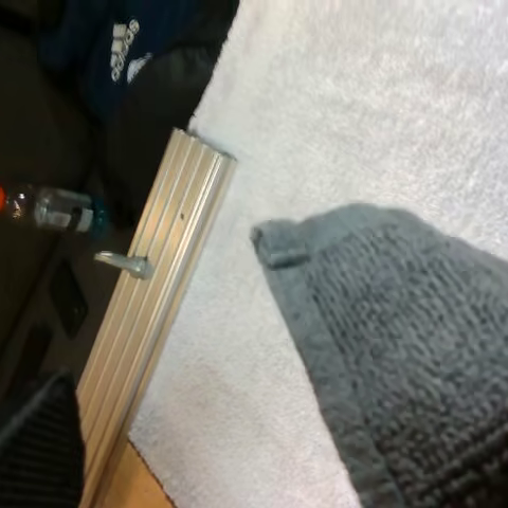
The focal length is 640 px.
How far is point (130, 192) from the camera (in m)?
0.924
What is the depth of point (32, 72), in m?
1.066
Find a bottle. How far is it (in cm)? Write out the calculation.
Pixel: (40, 206)
Edge pixels: (43, 227), (48, 187)
Apparent span = √((48 - 43)² + (227 - 187)²) = 40 px
True span ≈ 6.8 cm
Depth = focal length · true span / apparent span = 640 · 6.8 / 40 = 108.8 cm
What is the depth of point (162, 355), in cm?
53.4
